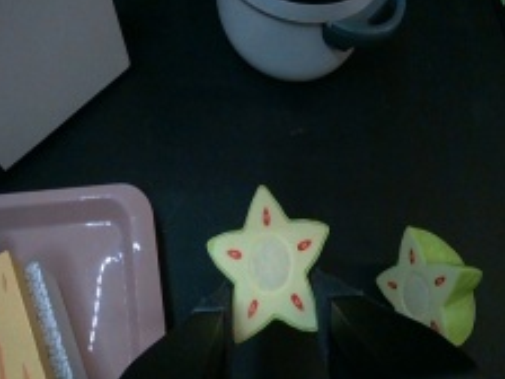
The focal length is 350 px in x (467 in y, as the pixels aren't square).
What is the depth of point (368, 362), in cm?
8.7
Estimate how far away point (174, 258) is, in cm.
20.4
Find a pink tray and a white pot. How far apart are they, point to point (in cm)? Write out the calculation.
Pink tray: at (77, 228), depth: about 20.3 cm
White pot: at (305, 3), depth: about 19.9 cm
Offset in the image plane: about 16.3 cm
Depth offset = 20.3 - 19.9 = 0.4 cm
Straight-line distance = sqrt(offset in the image plane^2 + depth offset^2) = sqrt(16.3^2 + 0.4^2) = 16.3 cm
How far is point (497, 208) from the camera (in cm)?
23.0
